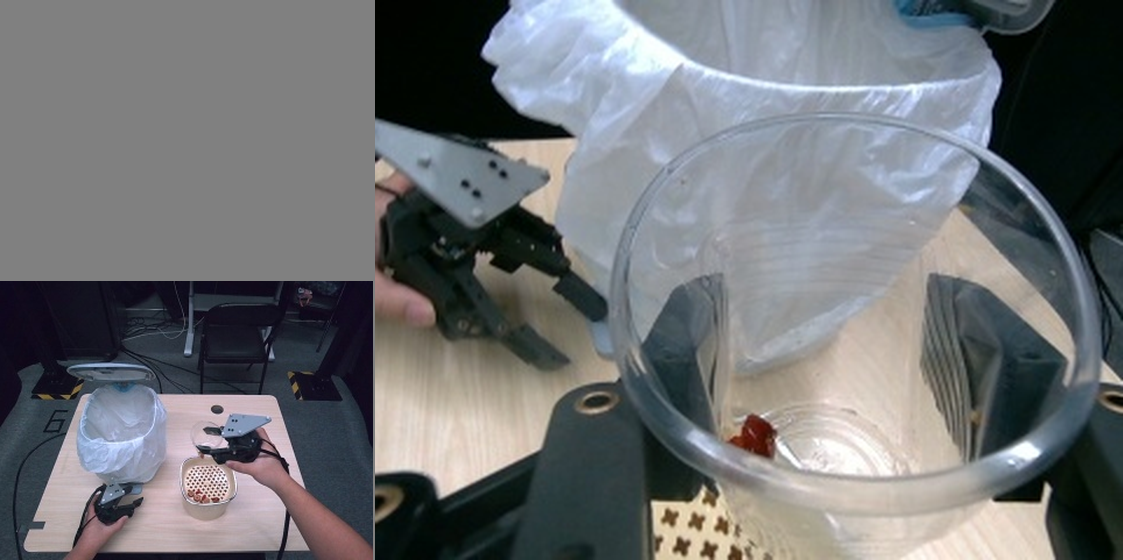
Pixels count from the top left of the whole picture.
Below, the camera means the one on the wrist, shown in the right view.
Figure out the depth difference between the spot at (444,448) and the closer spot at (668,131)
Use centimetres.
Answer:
10.3 centimeters
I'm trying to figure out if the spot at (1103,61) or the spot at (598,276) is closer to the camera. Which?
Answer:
the spot at (598,276)
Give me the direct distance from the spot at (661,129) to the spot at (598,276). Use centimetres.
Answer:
12.5 centimeters
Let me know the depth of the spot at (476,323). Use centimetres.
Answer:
32.0 centimeters
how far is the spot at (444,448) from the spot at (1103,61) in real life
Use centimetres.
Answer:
168.1 centimeters
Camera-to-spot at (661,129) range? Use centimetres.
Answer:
21.5 centimeters
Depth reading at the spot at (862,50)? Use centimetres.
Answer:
34.0 centimeters
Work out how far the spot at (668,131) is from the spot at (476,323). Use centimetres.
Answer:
19.1 centimeters
